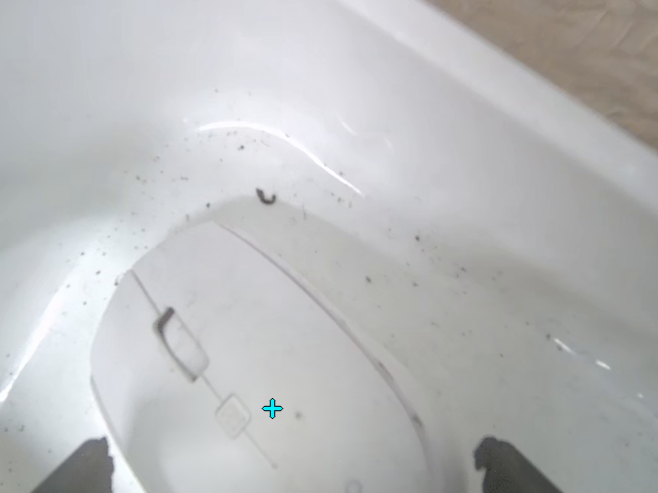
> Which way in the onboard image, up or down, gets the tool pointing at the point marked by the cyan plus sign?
up
